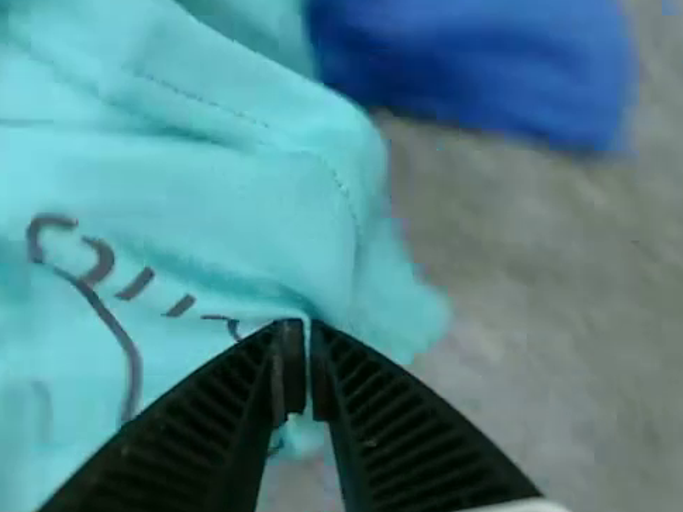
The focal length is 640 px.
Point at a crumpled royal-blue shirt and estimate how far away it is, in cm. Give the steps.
Position in the image: (461, 16)
Opposite edges: (310, 28), (625, 28)
Apparent size = 625 − 310 = 315 px
Real size ≈ 9.2 cm
Depth = focal length × real size / apparent size = 640 × 9.2 / 315 = 18.7 cm
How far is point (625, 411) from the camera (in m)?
0.221
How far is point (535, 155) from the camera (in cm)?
19.7
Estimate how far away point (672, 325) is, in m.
0.214
